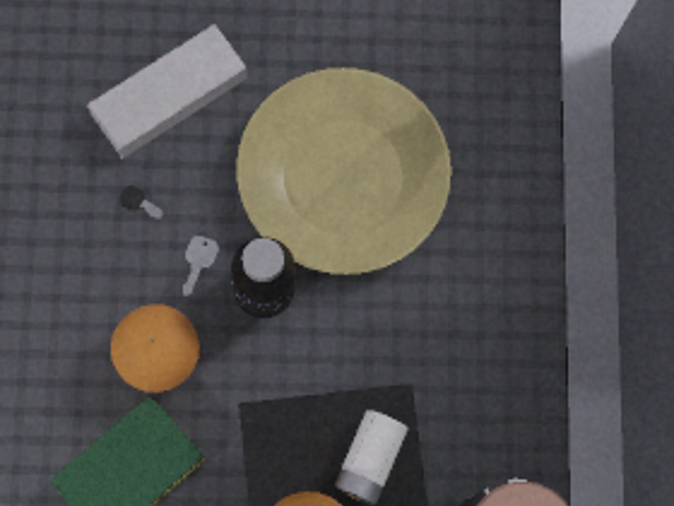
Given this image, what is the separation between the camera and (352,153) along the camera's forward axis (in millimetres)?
1189

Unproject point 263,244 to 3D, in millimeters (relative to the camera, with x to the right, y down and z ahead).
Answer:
(-53, -6, 1062)

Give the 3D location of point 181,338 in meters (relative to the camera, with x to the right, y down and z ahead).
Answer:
(-0.116, 0.064, 1.096)

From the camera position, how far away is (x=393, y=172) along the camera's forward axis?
1.19 metres

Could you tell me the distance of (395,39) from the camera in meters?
1.22

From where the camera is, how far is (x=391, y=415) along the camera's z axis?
42.55 inches

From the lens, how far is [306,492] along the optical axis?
40.38 inches

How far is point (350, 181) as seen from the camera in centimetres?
118.3

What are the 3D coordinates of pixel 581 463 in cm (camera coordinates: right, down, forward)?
(34.5, 29.7, 203.8)

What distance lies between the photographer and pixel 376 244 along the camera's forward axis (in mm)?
1164

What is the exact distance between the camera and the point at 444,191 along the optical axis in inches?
45.81

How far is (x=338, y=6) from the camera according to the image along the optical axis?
1223mm
